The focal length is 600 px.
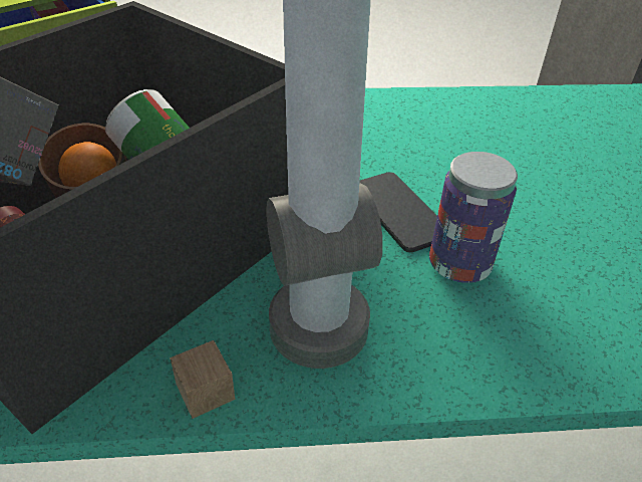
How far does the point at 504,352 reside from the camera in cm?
65.4

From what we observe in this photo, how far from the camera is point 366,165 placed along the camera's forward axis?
90.8 cm

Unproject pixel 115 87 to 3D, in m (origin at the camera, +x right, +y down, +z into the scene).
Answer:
(-0.279, -0.208, 0.816)

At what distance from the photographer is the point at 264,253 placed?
0.751 m

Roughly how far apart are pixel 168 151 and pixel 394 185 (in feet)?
1.312

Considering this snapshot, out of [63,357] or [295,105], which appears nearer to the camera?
[295,105]

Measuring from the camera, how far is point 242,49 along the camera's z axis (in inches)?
27.20

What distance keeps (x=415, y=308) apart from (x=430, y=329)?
3.4 cm

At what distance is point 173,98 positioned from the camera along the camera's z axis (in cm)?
83.0

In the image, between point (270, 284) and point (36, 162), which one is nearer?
point (36, 162)

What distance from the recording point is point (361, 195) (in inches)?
21.79

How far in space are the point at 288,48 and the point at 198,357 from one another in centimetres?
30.7

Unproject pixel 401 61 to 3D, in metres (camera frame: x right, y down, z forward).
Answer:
(0.354, -0.785, 2.630)

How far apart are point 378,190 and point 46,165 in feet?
1.405

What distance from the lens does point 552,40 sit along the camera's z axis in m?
2.181

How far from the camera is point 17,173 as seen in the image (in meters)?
0.490

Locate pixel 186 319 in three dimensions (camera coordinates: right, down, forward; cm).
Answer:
(-15.2, 8.9, 67.7)

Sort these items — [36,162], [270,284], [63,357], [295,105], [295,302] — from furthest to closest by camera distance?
[270,284], [295,302], [63,357], [36,162], [295,105]

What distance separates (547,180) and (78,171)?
25.43 inches

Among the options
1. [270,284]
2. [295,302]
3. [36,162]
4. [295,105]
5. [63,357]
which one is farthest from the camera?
[270,284]

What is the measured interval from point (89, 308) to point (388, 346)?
0.310 m

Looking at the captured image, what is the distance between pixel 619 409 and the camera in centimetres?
60.6
